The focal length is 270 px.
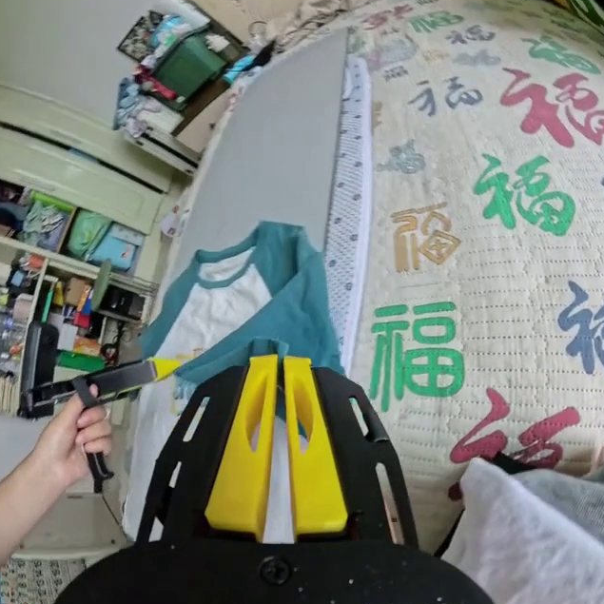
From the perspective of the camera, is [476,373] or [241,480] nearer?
[241,480]

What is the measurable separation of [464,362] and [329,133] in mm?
499

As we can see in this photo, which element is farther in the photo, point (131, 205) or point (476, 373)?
point (131, 205)

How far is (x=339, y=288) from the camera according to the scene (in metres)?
0.371

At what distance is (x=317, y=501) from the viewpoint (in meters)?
0.053

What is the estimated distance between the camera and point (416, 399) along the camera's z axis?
264 millimetres

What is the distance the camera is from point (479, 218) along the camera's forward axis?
0.934ft

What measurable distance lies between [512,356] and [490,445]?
0.090 metres

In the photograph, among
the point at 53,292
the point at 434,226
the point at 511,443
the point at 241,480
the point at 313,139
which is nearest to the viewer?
the point at 241,480

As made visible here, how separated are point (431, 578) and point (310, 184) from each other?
1.727 ft

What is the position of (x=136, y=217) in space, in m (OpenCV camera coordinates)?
(-1.600, -0.924, 2.334)

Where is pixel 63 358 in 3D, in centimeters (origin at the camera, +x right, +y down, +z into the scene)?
(-229.0, 40.1, 188.8)

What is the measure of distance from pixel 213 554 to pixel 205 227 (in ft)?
2.382

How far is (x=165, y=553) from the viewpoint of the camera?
0.033 meters

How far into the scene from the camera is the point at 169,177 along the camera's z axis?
2494 millimetres

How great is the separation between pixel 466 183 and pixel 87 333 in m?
3.155

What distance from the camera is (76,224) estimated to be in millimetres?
1920

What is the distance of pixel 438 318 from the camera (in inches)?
11.10

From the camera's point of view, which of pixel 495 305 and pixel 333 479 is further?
pixel 495 305

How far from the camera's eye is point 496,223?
0.271m

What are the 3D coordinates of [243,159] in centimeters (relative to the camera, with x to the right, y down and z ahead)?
(-15.3, -40.5, 69.9)

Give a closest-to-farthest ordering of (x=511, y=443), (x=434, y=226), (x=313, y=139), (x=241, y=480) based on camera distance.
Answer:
(x=241, y=480)
(x=511, y=443)
(x=434, y=226)
(x=313, y=139)

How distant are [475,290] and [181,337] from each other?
0.553 m
